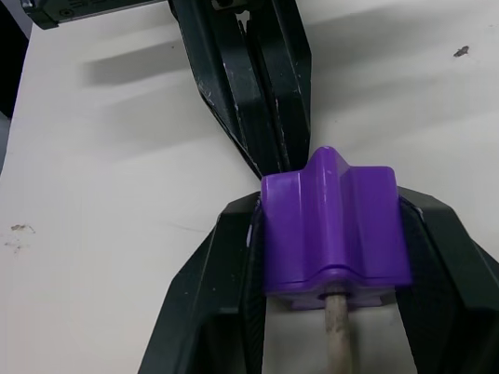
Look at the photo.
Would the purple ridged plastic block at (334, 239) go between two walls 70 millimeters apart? yes
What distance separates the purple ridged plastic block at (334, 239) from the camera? 6.9 centimeters
